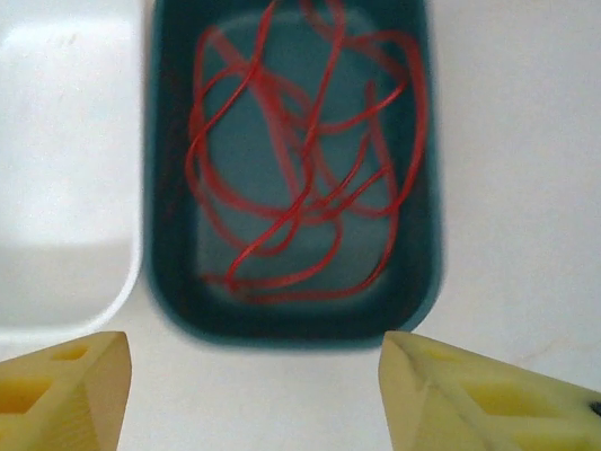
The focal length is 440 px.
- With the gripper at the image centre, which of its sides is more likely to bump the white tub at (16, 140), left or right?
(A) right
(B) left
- (B)
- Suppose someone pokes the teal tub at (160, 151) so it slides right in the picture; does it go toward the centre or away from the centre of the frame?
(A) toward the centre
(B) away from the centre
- (A)
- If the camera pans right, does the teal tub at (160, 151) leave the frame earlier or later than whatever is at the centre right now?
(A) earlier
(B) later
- (A)
